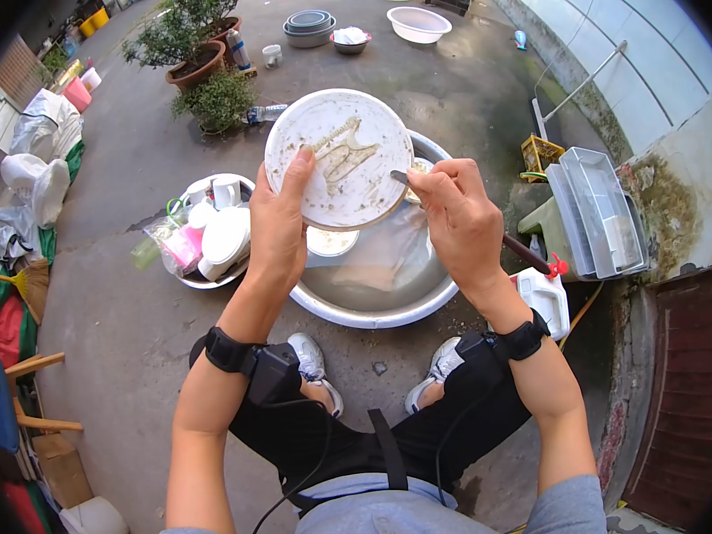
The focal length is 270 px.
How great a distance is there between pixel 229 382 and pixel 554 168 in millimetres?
776

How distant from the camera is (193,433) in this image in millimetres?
209

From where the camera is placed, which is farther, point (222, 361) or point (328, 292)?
point (328, 292)

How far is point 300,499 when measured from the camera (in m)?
0.337

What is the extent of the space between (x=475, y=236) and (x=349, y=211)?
0.390 feet

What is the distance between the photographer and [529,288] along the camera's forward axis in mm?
532

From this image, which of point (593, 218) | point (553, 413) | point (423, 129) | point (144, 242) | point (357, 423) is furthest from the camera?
point (423, 129)

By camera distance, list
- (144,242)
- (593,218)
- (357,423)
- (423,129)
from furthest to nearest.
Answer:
1. (423,129)
2. (357,423)
3. (144,242)
4. (593,218)

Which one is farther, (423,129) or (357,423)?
(423,129)

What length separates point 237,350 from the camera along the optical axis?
23.0cm

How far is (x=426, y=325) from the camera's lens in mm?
732

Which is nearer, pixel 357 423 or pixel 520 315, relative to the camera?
pixel 520 315

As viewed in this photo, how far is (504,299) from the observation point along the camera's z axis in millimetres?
242

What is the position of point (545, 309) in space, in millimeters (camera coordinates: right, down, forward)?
(429, 92, 507)

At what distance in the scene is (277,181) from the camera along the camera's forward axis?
237 millimetres

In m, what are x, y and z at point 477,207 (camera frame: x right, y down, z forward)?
(0.105, -0.052, 0.217)

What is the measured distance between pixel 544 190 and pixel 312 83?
1.007 meters

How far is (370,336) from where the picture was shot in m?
0.728

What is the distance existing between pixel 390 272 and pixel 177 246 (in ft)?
1.893

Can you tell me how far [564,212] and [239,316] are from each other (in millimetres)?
674

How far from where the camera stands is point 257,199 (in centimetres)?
23.9

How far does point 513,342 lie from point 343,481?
34.5 cm

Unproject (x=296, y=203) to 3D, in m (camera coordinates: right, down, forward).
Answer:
(-0.052, -0.055, 0.230)
